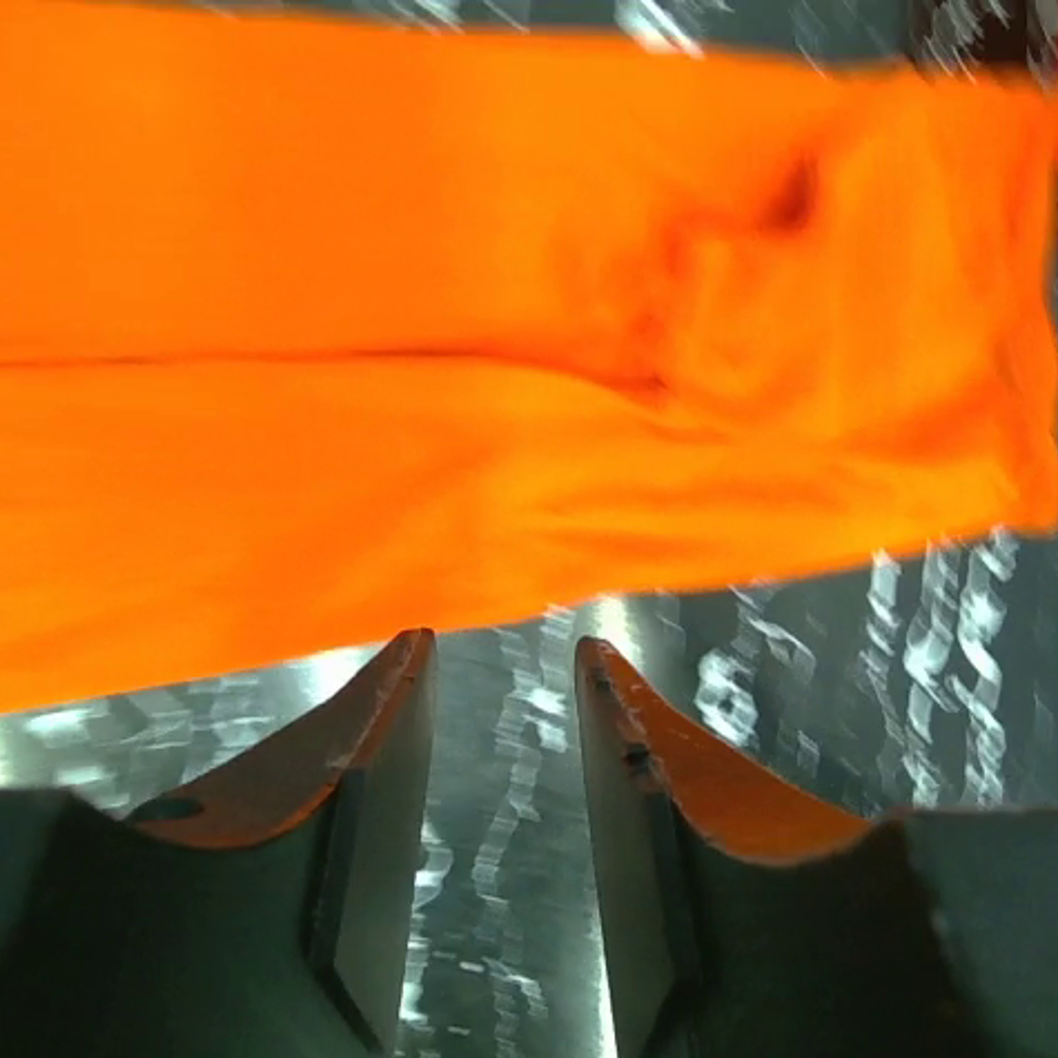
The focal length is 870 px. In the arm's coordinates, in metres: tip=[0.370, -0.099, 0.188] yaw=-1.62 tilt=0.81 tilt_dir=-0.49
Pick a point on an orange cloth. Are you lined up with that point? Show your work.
Orange cloth: at (237, 344)
Going straight down, the gripper lands at: (303, 528)
Offset right in the picture ~ -0.021 m
Offset up in the picture ~ 0.063 m
Picture right, in the arm's axes = (cos(yaw), sin(yaw)) = (cos(-1.62), sin(-1.62)) = (-0.049, -0.999)
Picture up, in the arm's axes = (-sin(yaw), cos(yaw)) = (0.999, -0.049)
Move = offset right * picture right + offset up * picture up = -0.021 * (-0.049, -0.999) + 0.063 * (0.999, -0.049) = (0.064, 0.018) m
Target = tip + move = (0.370, -0.099) + (0.064, 0.018) = (0.434, -0.081) m
Distance to move = sqrt(0.064**2 + 0.018**2) = 0.066 m
Lined up (within 0.02 m)? 0.066 >= 0.02, so no
